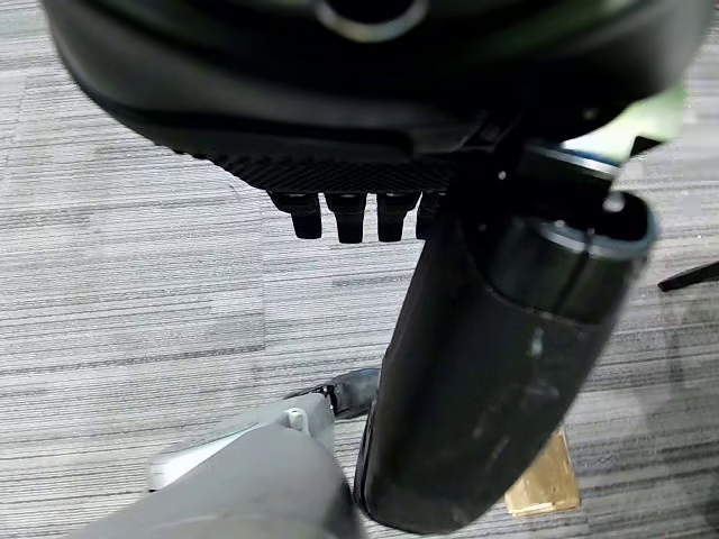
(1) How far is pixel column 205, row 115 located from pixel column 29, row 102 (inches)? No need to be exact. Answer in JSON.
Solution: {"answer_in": 40}
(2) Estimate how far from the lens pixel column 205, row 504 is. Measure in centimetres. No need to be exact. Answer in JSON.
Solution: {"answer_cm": 10}
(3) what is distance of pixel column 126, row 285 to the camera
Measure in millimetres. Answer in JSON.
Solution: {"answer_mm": 607}
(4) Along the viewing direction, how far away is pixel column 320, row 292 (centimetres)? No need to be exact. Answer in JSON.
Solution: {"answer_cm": 61}
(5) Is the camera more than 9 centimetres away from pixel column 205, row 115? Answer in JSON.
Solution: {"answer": false}
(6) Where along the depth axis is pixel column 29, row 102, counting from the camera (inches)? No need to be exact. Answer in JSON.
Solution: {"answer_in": 28}
